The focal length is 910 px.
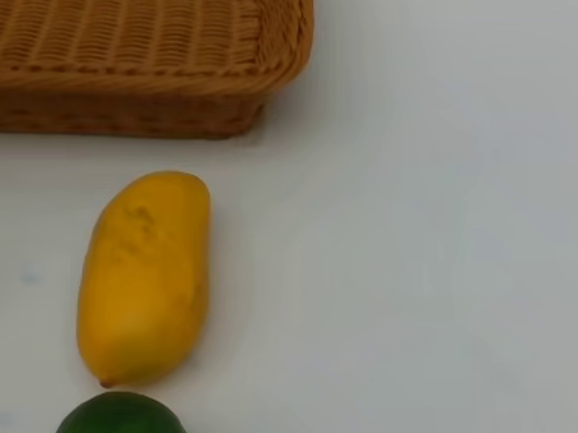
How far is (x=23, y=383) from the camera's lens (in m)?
0.423

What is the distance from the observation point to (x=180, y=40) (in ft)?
1.928

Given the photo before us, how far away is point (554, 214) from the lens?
496 mm

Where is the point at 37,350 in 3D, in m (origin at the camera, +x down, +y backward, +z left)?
(0.064, -0.435, 0.120)

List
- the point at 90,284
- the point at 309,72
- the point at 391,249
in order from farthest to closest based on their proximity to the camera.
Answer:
the point at 309,72, the point at 391,249, the point at 90,284

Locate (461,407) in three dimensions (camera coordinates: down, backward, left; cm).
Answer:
(8.7, -41.7, -7.9)

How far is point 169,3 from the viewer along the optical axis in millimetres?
613

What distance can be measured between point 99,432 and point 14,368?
4.17 inches

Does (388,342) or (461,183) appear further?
(461,183)

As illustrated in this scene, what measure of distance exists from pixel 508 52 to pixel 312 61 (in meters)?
0.124

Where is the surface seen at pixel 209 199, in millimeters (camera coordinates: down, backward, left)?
(-9, -472, 41)

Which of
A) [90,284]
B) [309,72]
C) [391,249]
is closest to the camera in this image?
[90,284]

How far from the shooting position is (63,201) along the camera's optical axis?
0.499m

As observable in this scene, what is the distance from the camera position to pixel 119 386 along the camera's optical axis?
0.420m

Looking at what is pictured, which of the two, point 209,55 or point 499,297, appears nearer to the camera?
point 499,297

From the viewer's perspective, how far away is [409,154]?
1.726ft

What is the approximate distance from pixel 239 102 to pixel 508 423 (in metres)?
0.212

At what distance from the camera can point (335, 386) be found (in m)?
0.424

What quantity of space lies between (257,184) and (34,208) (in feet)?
0.400

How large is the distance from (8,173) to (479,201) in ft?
0.857

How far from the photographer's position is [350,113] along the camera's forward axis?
549 mm

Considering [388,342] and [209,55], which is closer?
[388,342]

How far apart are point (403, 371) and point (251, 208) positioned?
126mm
